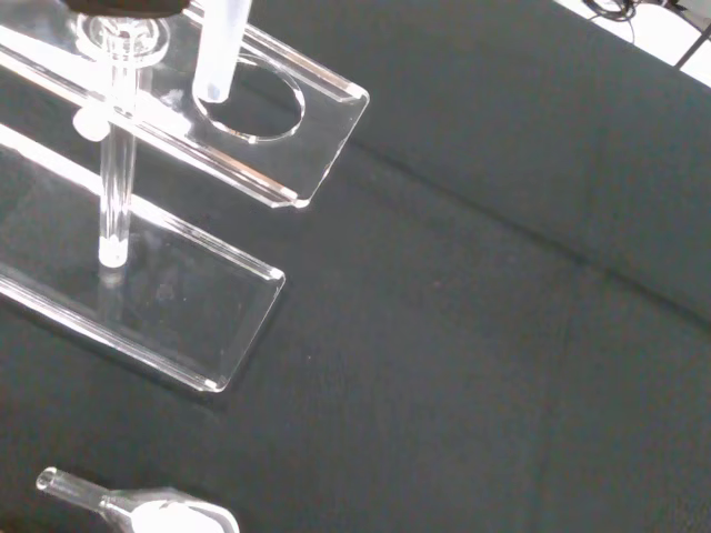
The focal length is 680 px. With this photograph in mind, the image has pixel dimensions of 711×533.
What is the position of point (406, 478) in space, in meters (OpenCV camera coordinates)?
(0.029, 0.130, 0.420)

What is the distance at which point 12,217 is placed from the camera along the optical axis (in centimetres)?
41.9

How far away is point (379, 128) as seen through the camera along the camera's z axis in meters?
0.565

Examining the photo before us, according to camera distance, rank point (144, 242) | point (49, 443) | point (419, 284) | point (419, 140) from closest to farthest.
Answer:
point (49, 443) → point (144, 242) → point (419, 284) → point (419, 140)

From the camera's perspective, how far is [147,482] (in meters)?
0.370

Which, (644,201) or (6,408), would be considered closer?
(6,408)

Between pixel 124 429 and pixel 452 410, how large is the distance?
0.207m

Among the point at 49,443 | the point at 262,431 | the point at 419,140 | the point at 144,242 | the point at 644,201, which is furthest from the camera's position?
the point at 644,201

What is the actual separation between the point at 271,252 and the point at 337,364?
0.091 m

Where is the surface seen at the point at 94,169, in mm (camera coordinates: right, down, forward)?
(-176, -66, 456)

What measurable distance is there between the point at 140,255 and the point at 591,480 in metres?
0.334

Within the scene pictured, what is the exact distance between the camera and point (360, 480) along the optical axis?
0.410m

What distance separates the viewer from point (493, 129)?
613 millimetres

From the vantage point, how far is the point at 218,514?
1.161 feet

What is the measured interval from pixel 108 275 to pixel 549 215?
35.8 cm

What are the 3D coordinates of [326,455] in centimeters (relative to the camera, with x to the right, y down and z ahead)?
(-2.0, 11.4, 41.0)

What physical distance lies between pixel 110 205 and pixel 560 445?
0.330 m

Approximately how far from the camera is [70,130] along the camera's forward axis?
0.464 metres

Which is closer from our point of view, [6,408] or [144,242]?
[6,408]

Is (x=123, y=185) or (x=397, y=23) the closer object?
(x=123, y=185)

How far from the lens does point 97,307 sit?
408 mm

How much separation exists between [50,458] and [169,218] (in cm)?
16.7

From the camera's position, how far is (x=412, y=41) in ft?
2.090
